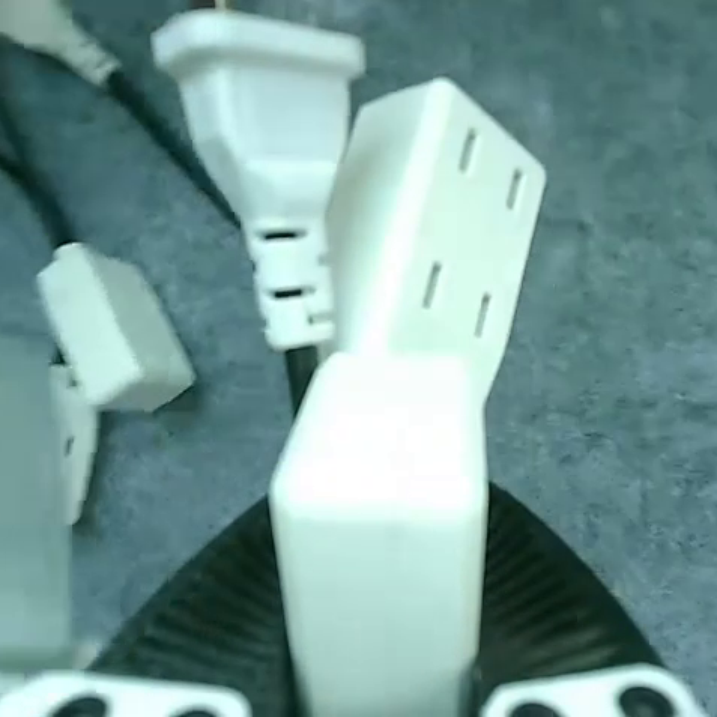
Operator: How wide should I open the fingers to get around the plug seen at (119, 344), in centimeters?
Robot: 3.4 cm.
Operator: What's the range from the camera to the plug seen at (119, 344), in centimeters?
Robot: 21.5 cm.
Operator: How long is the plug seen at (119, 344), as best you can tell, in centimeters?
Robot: 5.9 cm.
